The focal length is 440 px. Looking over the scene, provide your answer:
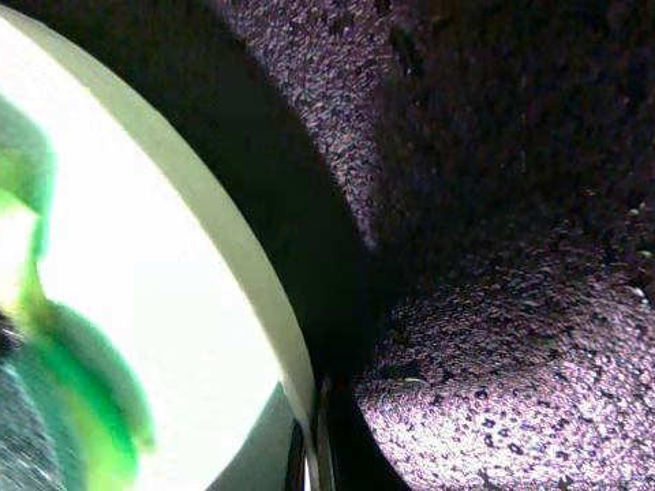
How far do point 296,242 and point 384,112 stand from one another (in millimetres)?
30

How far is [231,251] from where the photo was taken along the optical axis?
0.084 m

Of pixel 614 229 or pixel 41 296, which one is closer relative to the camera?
pixel 614 229

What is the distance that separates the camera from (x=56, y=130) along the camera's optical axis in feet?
0.305

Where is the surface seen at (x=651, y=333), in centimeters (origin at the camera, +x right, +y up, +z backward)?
(5.1, -1.4, -7.3)

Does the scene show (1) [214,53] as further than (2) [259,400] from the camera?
No

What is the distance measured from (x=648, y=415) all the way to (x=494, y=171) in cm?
5.1

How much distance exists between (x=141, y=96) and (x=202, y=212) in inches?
1.08

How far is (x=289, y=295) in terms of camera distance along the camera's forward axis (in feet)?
0.307

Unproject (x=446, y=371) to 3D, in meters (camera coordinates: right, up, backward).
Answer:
(0.024, -0.025, -0.090)

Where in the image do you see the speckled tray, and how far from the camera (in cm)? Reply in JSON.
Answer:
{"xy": [554, 273], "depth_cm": 7.4}

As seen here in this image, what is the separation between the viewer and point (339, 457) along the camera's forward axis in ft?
0.199

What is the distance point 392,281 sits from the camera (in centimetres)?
8.6

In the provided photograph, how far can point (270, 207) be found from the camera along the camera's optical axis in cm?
8.8

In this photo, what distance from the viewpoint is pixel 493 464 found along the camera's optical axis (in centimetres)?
9.5

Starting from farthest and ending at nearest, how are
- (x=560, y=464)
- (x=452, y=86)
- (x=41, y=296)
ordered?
(x=41, y=296)
(x=560, y=464)
(x=452, y=86)

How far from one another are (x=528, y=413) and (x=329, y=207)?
5.5cm

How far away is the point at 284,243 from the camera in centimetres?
8.9
